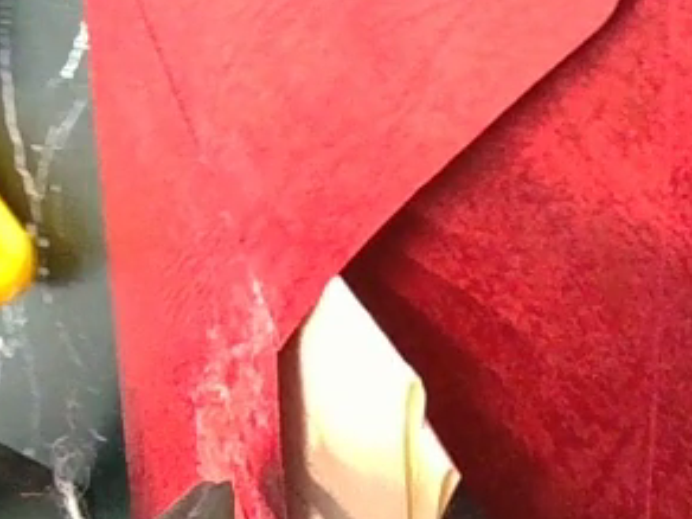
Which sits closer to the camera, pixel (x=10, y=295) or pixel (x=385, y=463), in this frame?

pixel (x=385, y=463)

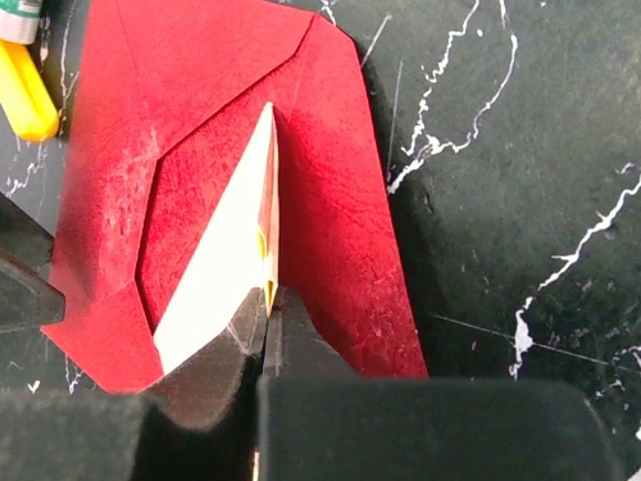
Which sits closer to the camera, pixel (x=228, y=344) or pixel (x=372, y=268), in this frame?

pixel (x=228, y=344)

